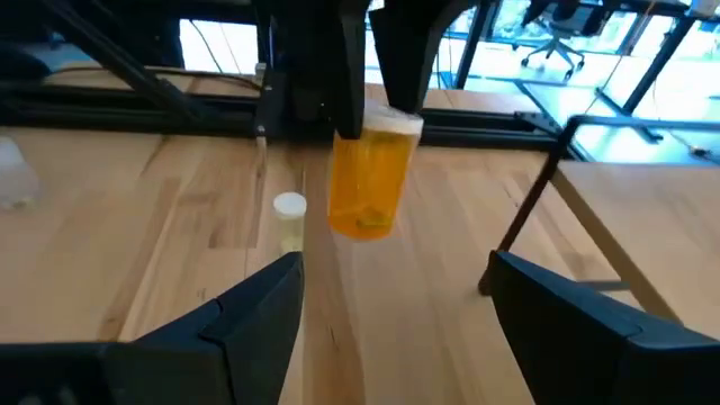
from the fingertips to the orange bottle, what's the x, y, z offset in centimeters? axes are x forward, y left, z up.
(7.7, 0.8, 4.2)
